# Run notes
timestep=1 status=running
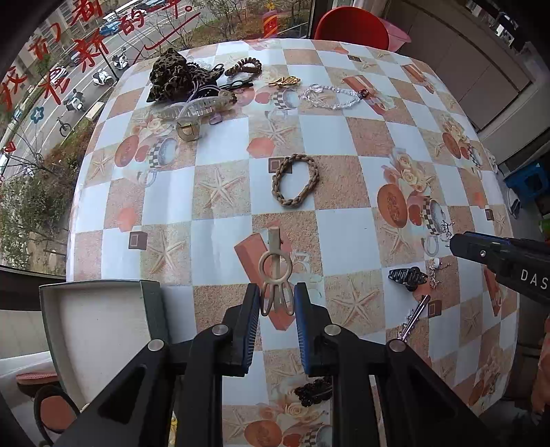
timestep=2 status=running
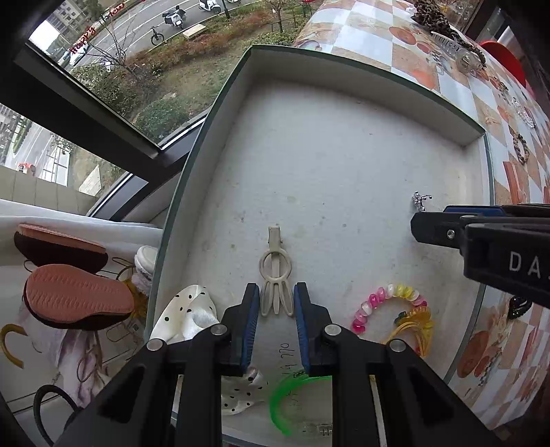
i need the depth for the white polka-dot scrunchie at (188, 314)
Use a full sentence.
Seen from the camera, the white polka-dot scrunchie at (188, 314) lies at a depth of 3.9 in.
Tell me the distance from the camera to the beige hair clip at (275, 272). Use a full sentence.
The distance between the camera and the beige hair clip at (275, 272) comes out to 5.1 in.
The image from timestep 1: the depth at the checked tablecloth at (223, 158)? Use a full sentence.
The depth of the checked tablecloth at (223, 158) is 9.0 in.
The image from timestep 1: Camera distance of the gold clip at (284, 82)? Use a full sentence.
From where the picture was taken, the gold clip at (284, 82) is about 10.1 in away.
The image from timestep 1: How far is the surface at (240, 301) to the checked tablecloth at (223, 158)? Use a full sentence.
The estimated distance from the checked tablecloth at (223, 158) to the surface at (240, 301) is 6.2 in.
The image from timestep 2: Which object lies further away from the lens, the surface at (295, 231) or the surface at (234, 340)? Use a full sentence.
Between the surface at (295, 231) and the surface at (234, 340), the one lying at greater depth is the surface at (295, 231).
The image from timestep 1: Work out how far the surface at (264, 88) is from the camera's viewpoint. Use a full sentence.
In camera coordinates, the surface at (264, 88) has a depth of 10.1 in.
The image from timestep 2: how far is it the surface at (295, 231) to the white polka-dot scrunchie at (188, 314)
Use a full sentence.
A straight line from the surface at (295, 231) to the white polka-dot scrunchie at (188, 314) would be 3.3 in long.
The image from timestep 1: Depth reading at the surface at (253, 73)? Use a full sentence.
The surface at (253, 73) sits 10.5 in from the camera.
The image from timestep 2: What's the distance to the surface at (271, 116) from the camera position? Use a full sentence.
The z-distance from the camera to the surface at (271, 116) is 5.7 in.
